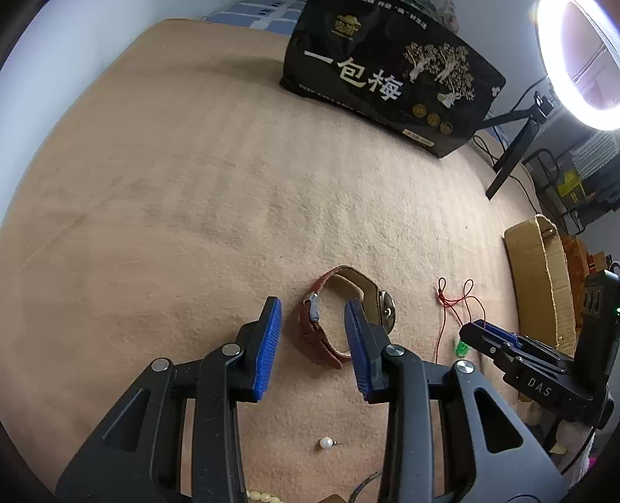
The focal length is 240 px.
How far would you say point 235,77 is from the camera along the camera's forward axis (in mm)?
208

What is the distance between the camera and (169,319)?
11.8cm

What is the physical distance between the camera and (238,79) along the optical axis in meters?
0.209

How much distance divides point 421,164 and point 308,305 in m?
0.215

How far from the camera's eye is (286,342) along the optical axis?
13.6 centimetres

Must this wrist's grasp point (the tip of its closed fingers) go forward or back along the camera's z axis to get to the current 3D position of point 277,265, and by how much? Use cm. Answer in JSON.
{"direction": "forward", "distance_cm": 2.1}

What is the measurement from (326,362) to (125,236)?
0.156 m

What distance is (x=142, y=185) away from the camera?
5.43 inches

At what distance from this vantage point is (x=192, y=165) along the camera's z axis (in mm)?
156

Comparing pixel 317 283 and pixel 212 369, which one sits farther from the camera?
pixel 317 283

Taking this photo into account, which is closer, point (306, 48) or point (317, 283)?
point (317, 283)

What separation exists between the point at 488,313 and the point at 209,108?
1.158 ft

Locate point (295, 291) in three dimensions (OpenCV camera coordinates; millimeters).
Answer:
(-9, 30, 149)

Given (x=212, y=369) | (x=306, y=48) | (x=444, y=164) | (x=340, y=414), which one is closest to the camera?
(x=212, y=369)

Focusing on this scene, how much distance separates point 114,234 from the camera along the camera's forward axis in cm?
12.0

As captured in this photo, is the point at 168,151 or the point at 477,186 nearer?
the point at 168,151

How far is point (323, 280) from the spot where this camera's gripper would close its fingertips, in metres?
0.019

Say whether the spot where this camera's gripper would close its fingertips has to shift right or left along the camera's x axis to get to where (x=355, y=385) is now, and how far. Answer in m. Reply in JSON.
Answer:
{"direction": "right", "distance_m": 0.030}

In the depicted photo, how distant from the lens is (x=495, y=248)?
24.4 cm

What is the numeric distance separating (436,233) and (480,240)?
87 millimetres

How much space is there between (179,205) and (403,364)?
0.157 metres

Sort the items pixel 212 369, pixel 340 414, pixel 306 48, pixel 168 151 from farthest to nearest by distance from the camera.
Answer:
pixel 306 48, pixel 168 151, pixel 340 414, pixel 212 369

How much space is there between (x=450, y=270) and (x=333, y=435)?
0.175 m

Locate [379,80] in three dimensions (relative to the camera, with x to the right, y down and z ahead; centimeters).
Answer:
(7.2, -17.2, 20.0)

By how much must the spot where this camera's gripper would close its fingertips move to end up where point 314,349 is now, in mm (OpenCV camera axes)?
(3, 30, 8)

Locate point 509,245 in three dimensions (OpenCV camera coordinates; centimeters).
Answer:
(27.7, 0.2, 24.8)

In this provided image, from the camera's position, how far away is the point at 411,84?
19.6 cm
